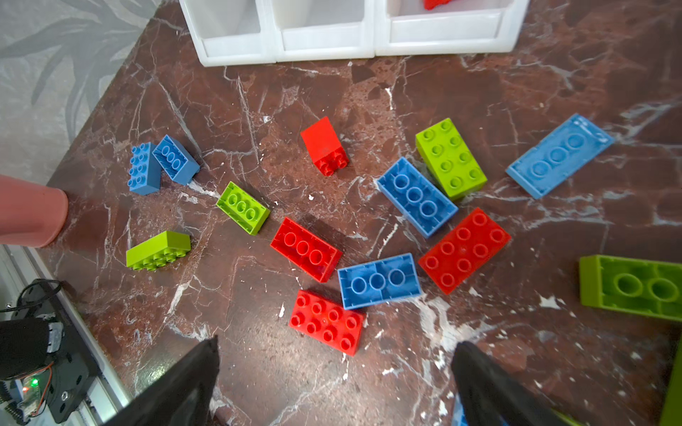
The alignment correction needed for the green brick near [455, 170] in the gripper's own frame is 0.108 m right and 0.027 m up.
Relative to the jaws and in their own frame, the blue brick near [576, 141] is 0.195 m right, 0.051 m up and 0.130 m forward.
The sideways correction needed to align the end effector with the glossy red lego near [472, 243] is 0.113 m right.
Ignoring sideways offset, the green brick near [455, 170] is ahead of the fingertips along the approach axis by 0.135 m.
